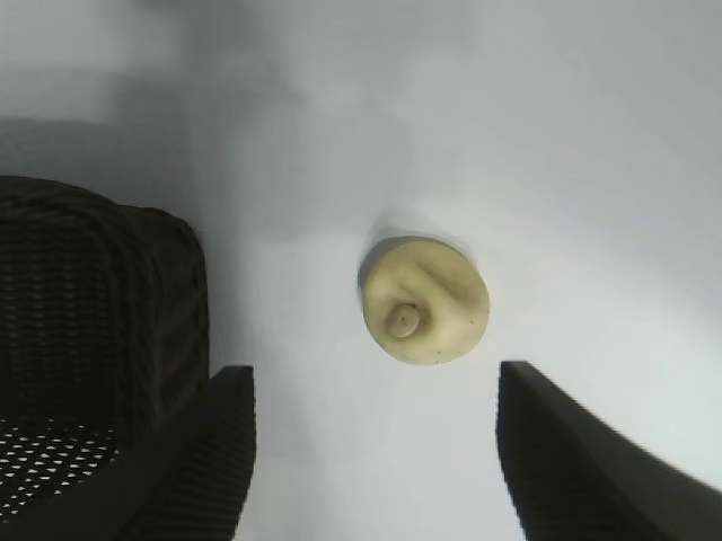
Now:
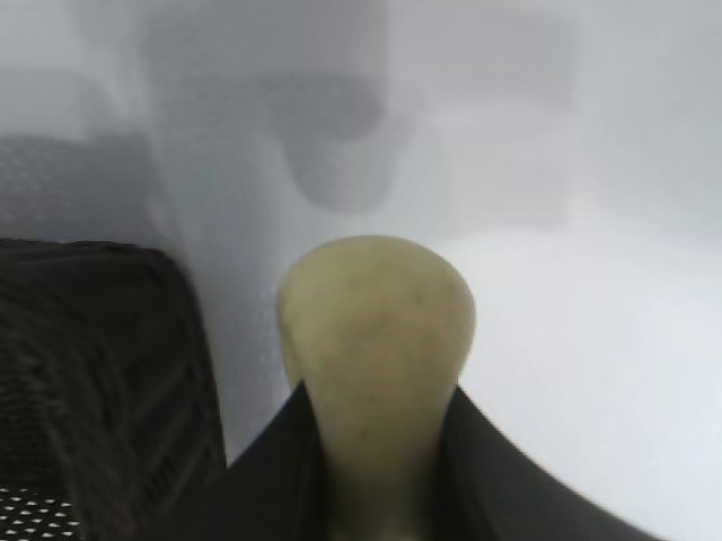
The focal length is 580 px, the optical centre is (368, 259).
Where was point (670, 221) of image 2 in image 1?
[569, 216]
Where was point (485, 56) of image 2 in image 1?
[443, 88]
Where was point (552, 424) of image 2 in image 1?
[479, 371]
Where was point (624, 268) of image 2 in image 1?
[536, 250]
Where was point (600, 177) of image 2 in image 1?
[521, 181]
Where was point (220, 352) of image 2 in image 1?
[216, 309]
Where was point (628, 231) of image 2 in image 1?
[540, 222]
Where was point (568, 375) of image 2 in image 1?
[492, 332]
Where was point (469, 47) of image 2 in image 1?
[432, 80]
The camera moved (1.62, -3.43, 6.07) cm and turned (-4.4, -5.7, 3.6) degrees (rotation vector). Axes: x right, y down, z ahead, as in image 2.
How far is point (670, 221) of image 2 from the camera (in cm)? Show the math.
Same point in image 1: (569, 216)
Lens distortion: small
With the camera's turn undone = (569, 216) rotated by (4.4, 5.7, -3.6) degrees = (634, 153)
Shift in y = 153 - 221 = -68 px
Pixels from centre = 153 - 259 = -106 px
Depth = (focal length * move down - pixels from centre * move ahead) / shift = (580 * (-3.43) - (-106) * 6.07) / (-68) = (-1989.4 - (-643.42)) / (-68) = -1345.98 / (-68) = 19.8 cm
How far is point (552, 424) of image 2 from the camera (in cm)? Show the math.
Same point in image 1: (479, 371)
Lens distortion: small
With the camera's turn undone = (479, 371) rotated by (4.4, 5.7, -3.6) degrees = (544, 318)
Shift in y = 318 - 424 = -106 px
Pixels from centre = 318 - 259 = 59 px
Depth = (focal length * move down - pixels from centre * move ahead) / shift = (580 * (-3.43) - 59 * 6.07) / (-106) = (-1989.4 - 358.13) / (-106) = -2347.53 / (-106) = 22.1 cm
